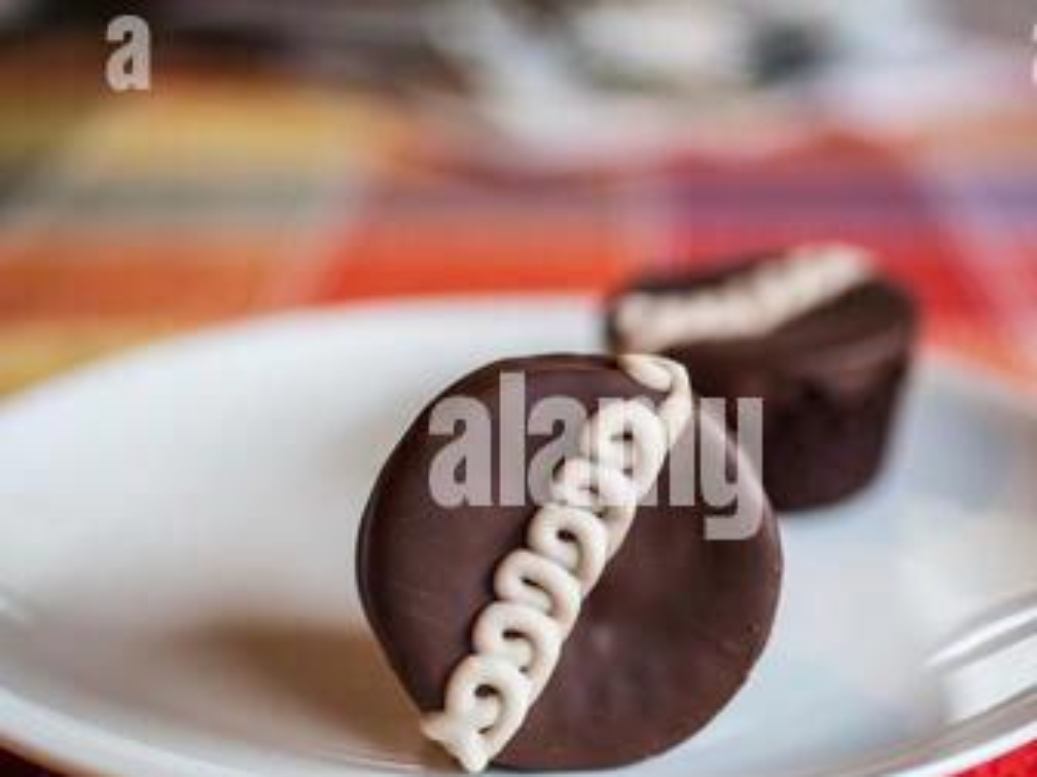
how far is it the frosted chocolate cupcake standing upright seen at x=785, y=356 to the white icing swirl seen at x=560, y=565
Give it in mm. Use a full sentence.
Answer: The straight-line distance between the frosted chocolate cupcake standing upright seen at x=785, y=356 and the white icing swirl seen at x=560, y=565 is 103mm.
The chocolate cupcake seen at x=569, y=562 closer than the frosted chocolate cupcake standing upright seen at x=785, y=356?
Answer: Yes.
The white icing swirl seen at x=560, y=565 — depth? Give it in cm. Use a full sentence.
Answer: In this image, the depth of the white icing swirl seen at x=560, y=565 is roughly 33.3cm.
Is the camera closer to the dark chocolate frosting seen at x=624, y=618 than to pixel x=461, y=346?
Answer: Yes.
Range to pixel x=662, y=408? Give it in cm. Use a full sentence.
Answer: From the lens, pixel x=662, y=408 is about 33.8cm away.
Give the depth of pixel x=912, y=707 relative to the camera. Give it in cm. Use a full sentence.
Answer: The depth of pixel x=912, y=707 is 35.0cm.
